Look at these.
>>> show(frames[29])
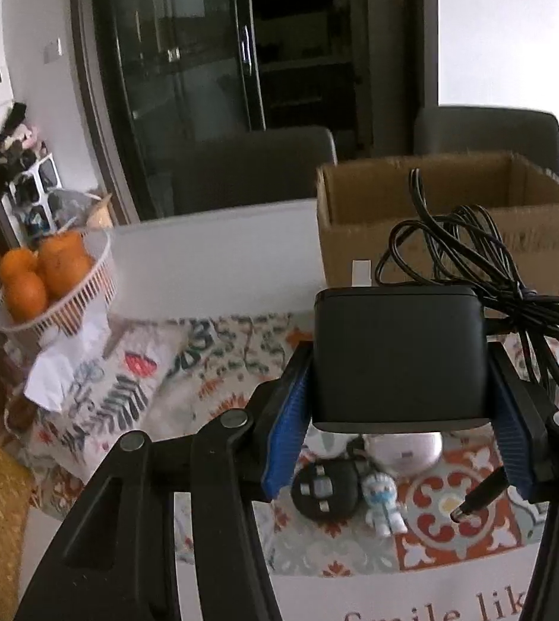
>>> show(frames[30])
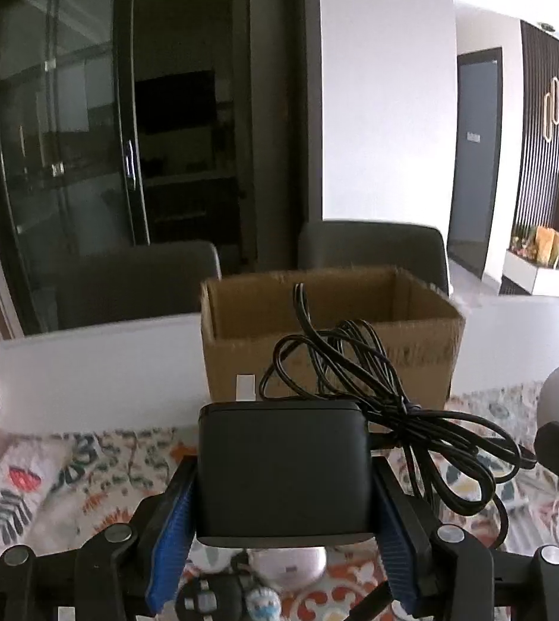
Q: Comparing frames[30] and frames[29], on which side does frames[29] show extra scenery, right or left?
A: Left.
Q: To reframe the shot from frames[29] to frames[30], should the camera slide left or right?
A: Right.
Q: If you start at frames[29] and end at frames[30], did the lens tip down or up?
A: Up.
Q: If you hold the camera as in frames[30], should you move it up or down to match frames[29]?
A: Down.
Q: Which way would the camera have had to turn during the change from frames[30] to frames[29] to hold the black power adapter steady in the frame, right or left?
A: Right.
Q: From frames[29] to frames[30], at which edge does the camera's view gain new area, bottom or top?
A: Top.
